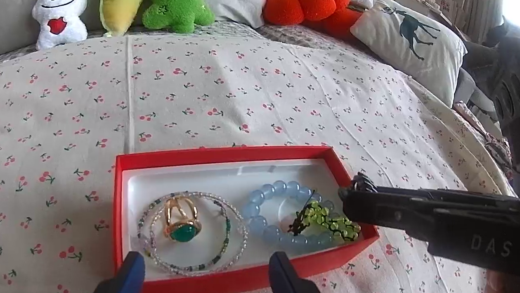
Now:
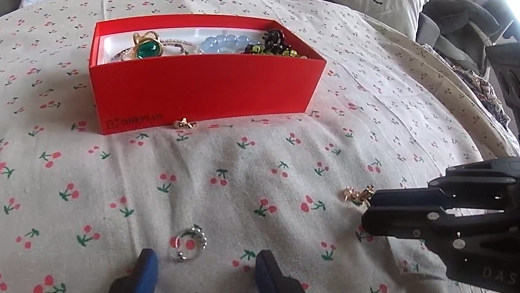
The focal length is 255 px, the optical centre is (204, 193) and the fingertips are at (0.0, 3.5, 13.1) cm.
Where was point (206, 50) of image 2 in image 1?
[251, 221]
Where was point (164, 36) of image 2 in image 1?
[202, 179]
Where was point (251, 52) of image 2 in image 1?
[302, 223]
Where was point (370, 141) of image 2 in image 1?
out of view
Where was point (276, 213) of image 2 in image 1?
out of view
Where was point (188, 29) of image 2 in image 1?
[231, 166]
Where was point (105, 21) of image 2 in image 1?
[128, 153]
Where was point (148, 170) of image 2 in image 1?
out of view
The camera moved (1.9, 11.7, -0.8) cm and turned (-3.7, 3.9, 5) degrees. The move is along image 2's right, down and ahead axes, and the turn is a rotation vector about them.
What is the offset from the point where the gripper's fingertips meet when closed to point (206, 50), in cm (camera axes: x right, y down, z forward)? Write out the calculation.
Match in image 1: (251, 221)
Lens distortion: too large to triangulate
Depth by eye ~ 17.7 cm
Right of the camera ~ 0.1 cm
Down from the camera ~ -11.2 cm
From the fingertips = (right, down, depth) - fingertips = (0.1, -11.2, 17.7) - (0.0, 3.5, 13.1) = (0.1, -14.7, 4.6) cm
Is that point where the fingertips would close? no
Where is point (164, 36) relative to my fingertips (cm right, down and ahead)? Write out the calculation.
Match in image 1: (202, 179)
Lens distortion: too large to triangulate
Depth by eye ~ 19.1 cm
Right of the camera ~ -3.5 cm
Down from the camera ~ -13.7 cm
From the fingertips = (right, down, depth) - fingertips = (-3.5, -13.7, 19.1) - (0.0, 3.5, 13.1) = (-3.5, -17.2, 6.0) cm
Is that point where the fingertips would close? no
